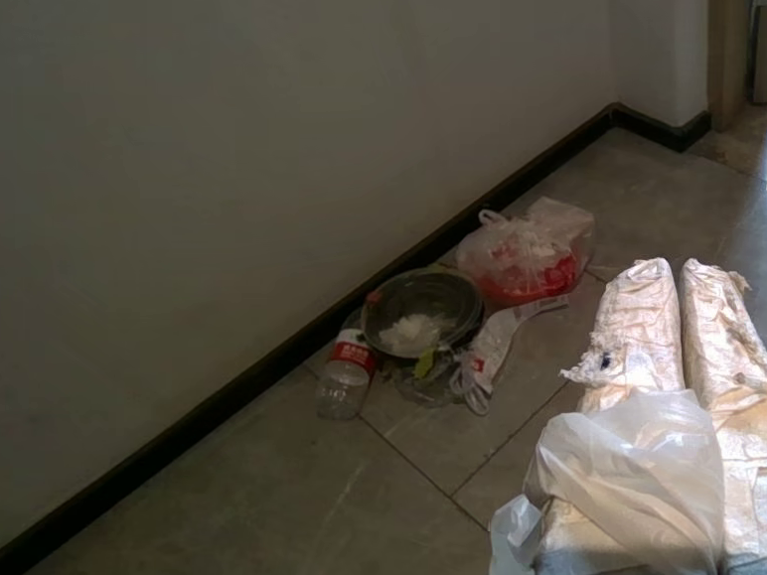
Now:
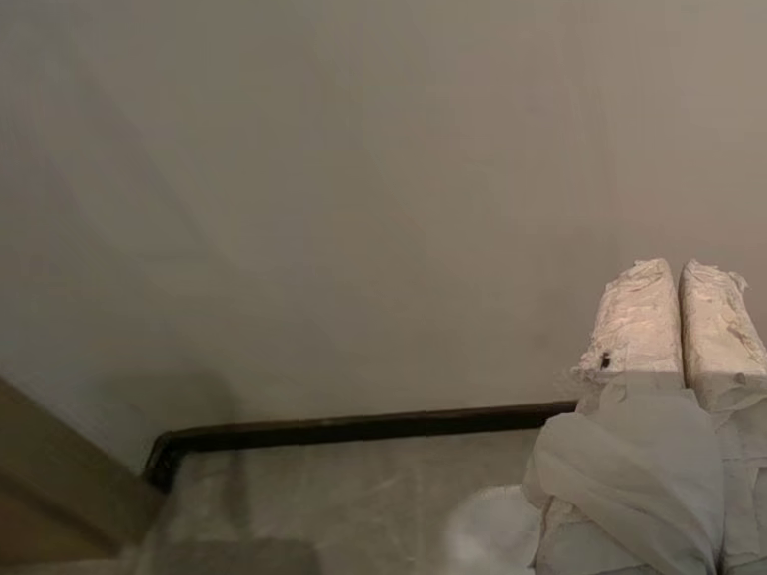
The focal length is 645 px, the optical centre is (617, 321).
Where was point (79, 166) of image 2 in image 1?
out of view
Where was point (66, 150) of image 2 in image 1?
out of view
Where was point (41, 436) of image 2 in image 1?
out of view
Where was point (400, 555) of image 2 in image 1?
out of view
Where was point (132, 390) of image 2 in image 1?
out of view
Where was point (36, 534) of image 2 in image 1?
out of view
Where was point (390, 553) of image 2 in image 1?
out of view
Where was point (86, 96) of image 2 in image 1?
out of view
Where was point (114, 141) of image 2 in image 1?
out of view
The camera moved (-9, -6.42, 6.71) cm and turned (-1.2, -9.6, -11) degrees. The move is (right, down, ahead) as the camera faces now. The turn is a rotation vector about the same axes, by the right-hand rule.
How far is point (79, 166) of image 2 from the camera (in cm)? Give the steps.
In image 1: out of view, so can't triangulate
Depth by eye ≈ 55.2 cm
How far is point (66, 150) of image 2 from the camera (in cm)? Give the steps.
In image 1: out of view, so can't triangulate
Depth by eye ≈ 54.0 cm
